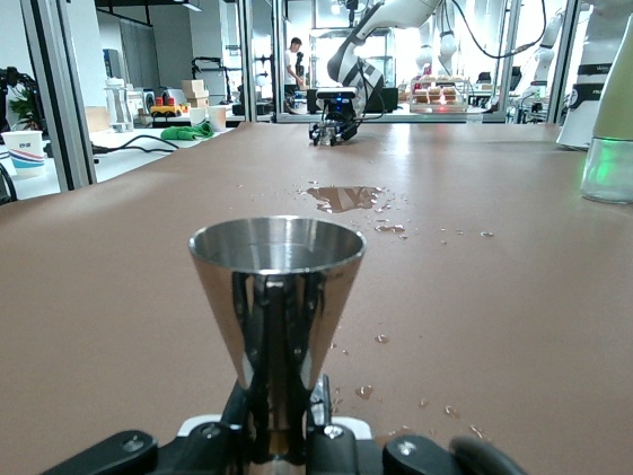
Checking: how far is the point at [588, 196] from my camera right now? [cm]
~62.4 cm
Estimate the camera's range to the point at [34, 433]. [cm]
~20.7 cm
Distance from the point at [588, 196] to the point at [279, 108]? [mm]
~2025 mm
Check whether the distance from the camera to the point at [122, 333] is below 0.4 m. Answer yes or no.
yes
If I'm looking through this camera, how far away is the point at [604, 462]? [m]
~0.192 m
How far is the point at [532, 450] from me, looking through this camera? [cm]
~19.8 cm
